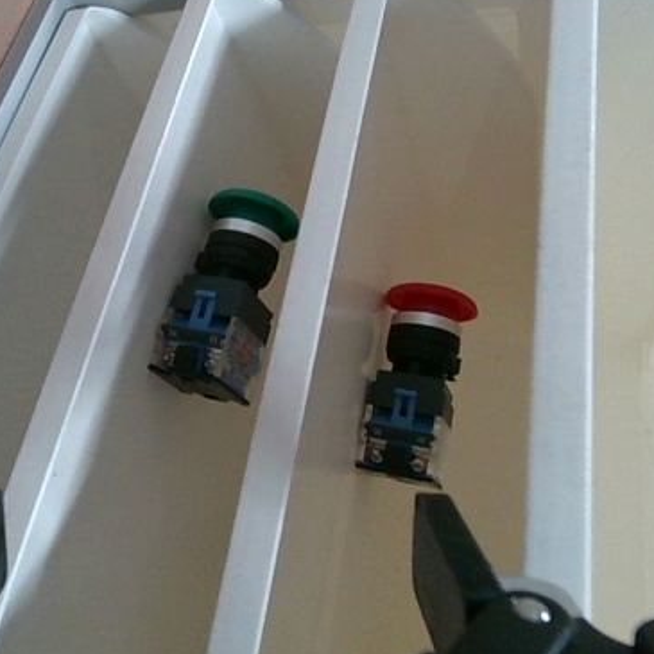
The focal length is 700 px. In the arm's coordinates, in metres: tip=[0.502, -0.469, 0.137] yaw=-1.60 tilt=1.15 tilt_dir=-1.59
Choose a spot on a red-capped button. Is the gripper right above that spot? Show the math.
Red-capped button: at (418, 371)
Where the gripper would land: (35, 498)
Gap right in the image ~ 0.138 m
Gap up in the image ~ 0.011 m
Image right, in the arm's axes = (cos(yaw), sin(yaw)) = (cos(-1.60), sin(-1.60)) = (-0.029, -1.000)
Image up, in the arm's axes = (-sin(yaw), cos(yaw)) = (1.000, -0.029)
Move = gap right * image right + gap up * image up = 0.138 * (-0.029, -1.000) + 0.011 * (1.000, -0.029) = (0.007, -0.138) m
New position = tip + move = (0.502, -0.469) + (0.007, -0.138) = (0.509, -0.607) m
Distance to move = sqrt(0.007**2 + (-0.138)**2) = 0.138 m
Lined up (within 0.02 m)? 0.138 >= 0.02, so no
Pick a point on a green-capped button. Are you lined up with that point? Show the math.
Green-capped button: at (232, 301)
Where the gripper would land: (35, 498)
Gap right in the image ~ 0.086 m
Gap up in the image ~ 0.044 m
Image right, in the arm's axes = (cos(yaw), sin(yaw)) = (cos(-1.60), sin(-1.60)) = (-0.029, -1.000)
Image up, in the arm's axes = (-sin(yaw), cos(yaw)) = (1.000, -0.029)
Move = gap right * image right + gap up * image up = 0.086 * (-0.029, -1.000) + 0.044 * (1.000, -0.029) = (0.042, -0.087) m
New position = tip + move = (0.502, -0.469) + (0.042, -0.087) = (0.544, -0.556) m
Distance to move = sqrt(0.042**2 + (-0.087)**2) = 0.097 m
Lined up (within 0.02 m)? 0.097 >= 0.02, so no
